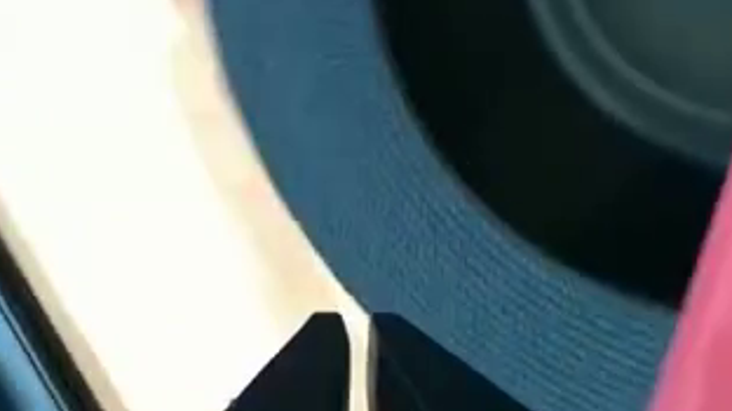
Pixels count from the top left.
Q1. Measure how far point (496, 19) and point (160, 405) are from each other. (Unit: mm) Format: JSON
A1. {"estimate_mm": 314}

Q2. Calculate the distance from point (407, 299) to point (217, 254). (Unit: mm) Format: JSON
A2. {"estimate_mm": 103}

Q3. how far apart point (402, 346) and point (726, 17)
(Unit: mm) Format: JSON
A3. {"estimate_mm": 158}

